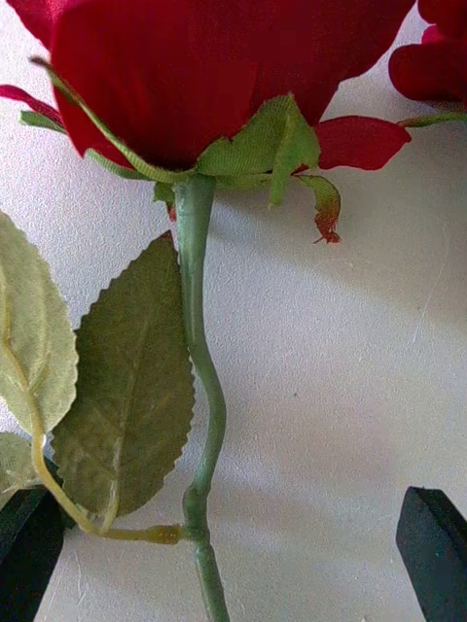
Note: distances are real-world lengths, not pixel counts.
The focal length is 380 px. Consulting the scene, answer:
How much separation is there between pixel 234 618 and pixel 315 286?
102mm

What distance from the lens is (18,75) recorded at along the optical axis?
110 millimetres

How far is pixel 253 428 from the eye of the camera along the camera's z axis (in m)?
0.114

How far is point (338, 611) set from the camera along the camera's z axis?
0.115 m

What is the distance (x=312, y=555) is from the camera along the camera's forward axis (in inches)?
4.52

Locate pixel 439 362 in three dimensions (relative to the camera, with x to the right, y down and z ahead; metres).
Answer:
(0.068, 0.017, 0.124)

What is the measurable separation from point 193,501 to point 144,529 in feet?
0.056

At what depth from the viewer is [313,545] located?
11.5cm

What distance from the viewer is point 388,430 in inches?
4.73

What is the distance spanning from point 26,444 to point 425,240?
135 millimetres

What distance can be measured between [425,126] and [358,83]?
0.027m

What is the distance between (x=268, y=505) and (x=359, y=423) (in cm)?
3.8

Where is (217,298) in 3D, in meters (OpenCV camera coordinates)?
(-0.004, -0.004, 0.115)

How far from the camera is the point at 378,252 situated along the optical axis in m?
0.123

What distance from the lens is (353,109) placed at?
12.4cm

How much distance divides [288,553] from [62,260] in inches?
4.32

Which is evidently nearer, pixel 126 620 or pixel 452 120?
pixel 126 620

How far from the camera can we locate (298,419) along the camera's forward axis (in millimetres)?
116

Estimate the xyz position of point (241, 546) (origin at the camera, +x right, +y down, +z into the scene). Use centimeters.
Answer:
(0.3, 7.0, 11.2)
